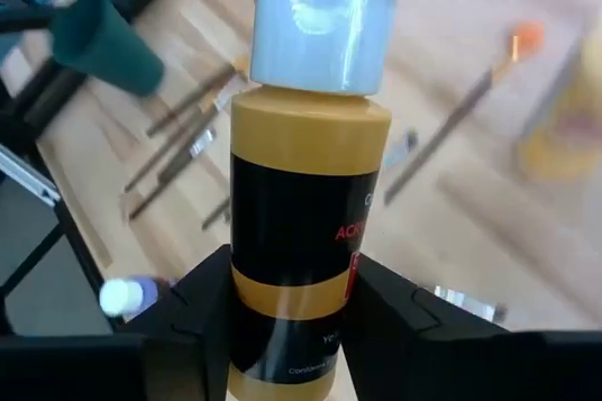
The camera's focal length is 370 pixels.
A scanner reads this picture one horizontal line at a time, beginning with the bottom line. Which of the dark label near (300,212) or the ochre paint bottle near (310,129) does it reach first?
Options: the dark label | the ochre paint bottle
Answer: the dark label
Suppose the photo is turned upside down. Does the ochre paint bottle near (310,129) end up nearer the bottom than the dark label near (300,212)?
Options: no | yes
Answer: yes
